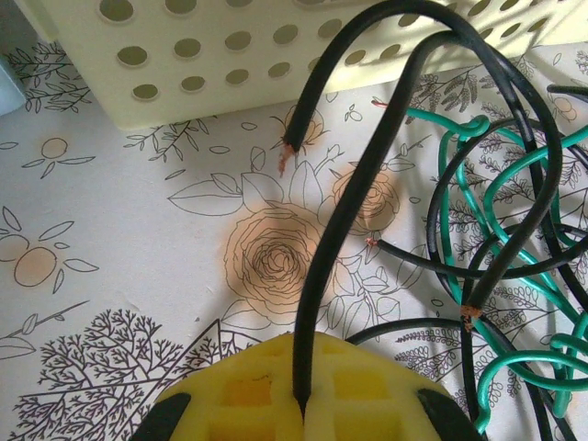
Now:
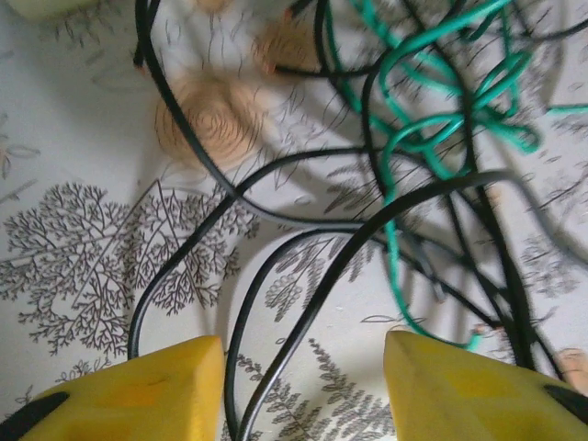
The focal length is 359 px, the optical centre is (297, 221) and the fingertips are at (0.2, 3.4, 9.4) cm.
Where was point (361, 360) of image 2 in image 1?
out of view
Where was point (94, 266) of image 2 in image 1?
[130, 416]
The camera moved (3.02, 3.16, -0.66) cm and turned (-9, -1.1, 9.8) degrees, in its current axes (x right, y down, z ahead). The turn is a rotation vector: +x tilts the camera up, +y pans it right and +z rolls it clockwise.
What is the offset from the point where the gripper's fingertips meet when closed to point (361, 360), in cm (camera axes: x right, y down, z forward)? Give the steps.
Same point in image 1: out of view, so can't triangulate
Depth: about 12.1 cm
Right of the camera = (x - centre x) * depth / focal length = (361 - 297) * 12.1 / 359 = 2.2 cm
Down from the camera = (y - centre y) * depth / focal length = (360 - 221) * 12.1 / 359 = 4.7 cm
Offset = (right, down, depth) - fingertips = (2.2, 4.7, 12.1) - (0.2, 3.4, 9.4) = (2.0, 1.3, 2.7) cm
Between the fingers? no
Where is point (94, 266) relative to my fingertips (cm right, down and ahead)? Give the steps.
Same point in image 1: (130, 416)
Lens distortion: small
Without the rotation = (130, 416) rotated by (9, 1.1, -9.8) degrees = (178, 370)
Shift in y = 370 - 266 = 104 px
Pixels from centre = 370 - 221 = 149 px
Depth = (focal length * move down - pixels from centre * move ahead) / shift = (359 * 3.16 - 149 * (-0.66)) / 104 = (1134.44 - (-98.34)) / 104 = 1232.78 / 104 = 11.9 cm
Right of the camera = (x - centre x) * depth / focal length = (94 - 297) * 11.9 / 359 = -6.7 cm
Down from the camera = (y - centre y) * depth / focal length = (266 - 221) * 11.9 / 359 = 1.5 cm
Offset = (right, down, depth) - fingertips = (-6.7, 1.5, 11.9) - (0.2, 3.4, 9.4) = (-6.9, -1.9, 2.5) cm
Between the fingers? no
